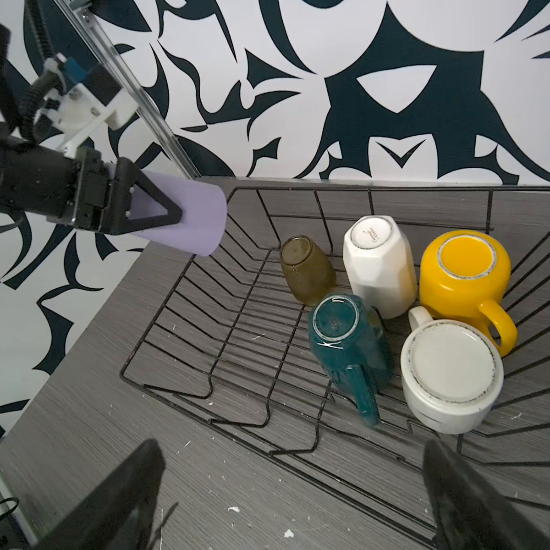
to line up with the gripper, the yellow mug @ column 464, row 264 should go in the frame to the left.
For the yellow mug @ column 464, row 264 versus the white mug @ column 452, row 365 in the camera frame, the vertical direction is up.
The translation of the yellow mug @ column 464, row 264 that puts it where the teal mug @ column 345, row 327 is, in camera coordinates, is 4.6 in to the left, 2.2 in down and 0.2 in back.
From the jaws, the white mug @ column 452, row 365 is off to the right as seen in the photo.
